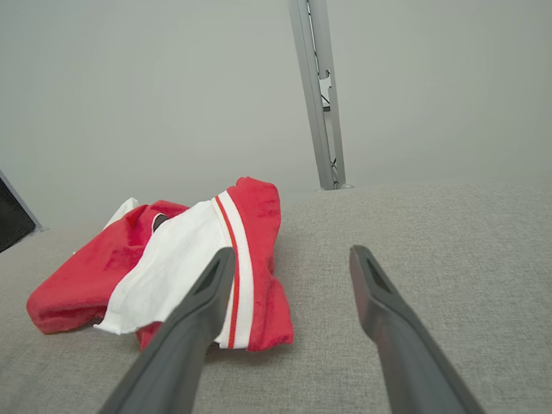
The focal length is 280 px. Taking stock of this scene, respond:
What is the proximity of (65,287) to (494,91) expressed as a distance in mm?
749

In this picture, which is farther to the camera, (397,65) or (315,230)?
(397,65)

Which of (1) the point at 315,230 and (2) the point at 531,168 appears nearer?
(1) the point at 315,230

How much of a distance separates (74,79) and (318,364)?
2.785 feet

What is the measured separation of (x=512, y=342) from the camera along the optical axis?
16.2 centimetres

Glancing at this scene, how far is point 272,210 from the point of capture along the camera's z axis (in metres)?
0.261

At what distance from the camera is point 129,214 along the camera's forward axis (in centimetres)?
30.5

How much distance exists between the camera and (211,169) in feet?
2.493

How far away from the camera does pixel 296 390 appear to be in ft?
0.548

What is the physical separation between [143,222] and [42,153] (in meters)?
0.762

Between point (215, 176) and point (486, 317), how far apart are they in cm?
67.9

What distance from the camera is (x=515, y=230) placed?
0.821 ft

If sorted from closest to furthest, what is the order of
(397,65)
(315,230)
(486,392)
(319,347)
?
(486,392) → (319,347) → (315,230) → (397,65)

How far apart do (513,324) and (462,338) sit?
3.7 cm

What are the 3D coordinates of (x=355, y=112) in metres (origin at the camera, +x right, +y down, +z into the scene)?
(0.176, -0.207, 0.636)

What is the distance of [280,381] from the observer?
6.86 inches

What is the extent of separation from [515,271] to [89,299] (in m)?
0.349

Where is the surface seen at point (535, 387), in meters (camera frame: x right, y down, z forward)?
(0.144, 0.100, 0.138)

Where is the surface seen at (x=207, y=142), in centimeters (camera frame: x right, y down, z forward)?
(-16.9, -16.0, 72.8)

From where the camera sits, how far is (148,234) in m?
0.286

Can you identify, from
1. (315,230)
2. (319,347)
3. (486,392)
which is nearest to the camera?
(486,392)

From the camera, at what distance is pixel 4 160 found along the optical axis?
0.866 m
